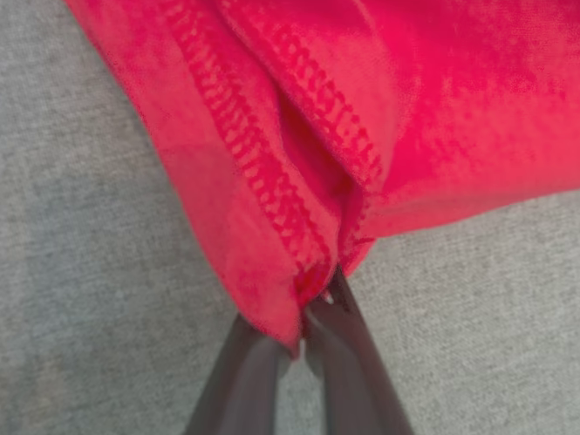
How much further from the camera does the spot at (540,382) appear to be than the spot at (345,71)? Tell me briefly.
Estimated 2.5 cm.

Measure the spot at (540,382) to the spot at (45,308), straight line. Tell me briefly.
Roughly 13.2 cm.

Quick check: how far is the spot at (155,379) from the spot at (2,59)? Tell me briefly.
~7.6 cm

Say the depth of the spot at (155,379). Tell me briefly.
Estimated at 9.6 cm.

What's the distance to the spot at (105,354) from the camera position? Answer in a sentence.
Its depth is about 9.3 cm.

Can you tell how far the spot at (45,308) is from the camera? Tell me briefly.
Close to 9.0 cm.

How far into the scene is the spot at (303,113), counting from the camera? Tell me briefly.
Around 9.5 cm.

